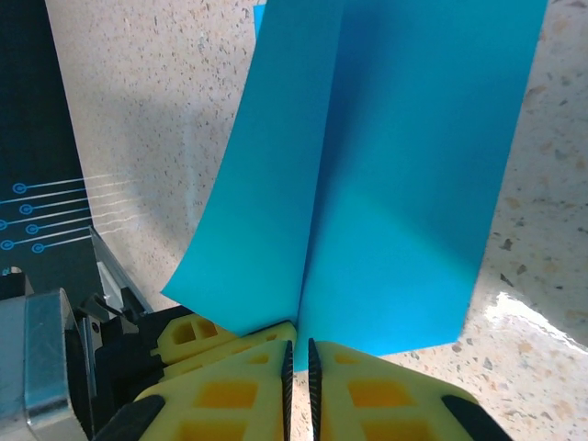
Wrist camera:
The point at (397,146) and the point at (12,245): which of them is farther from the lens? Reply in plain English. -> Comparing how far the point at (397,146) and the point at (12,245) are from the camera, the farther is the point at (12,245).
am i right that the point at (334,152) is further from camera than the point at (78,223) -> no
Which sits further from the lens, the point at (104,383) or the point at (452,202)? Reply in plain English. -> Between the point at (452,202) and the point at (104,383), the one lying at greater depth is the point at (104,383).
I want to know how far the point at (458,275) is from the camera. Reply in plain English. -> The camera is separated from the point at (458,275) by 0.108 meters.
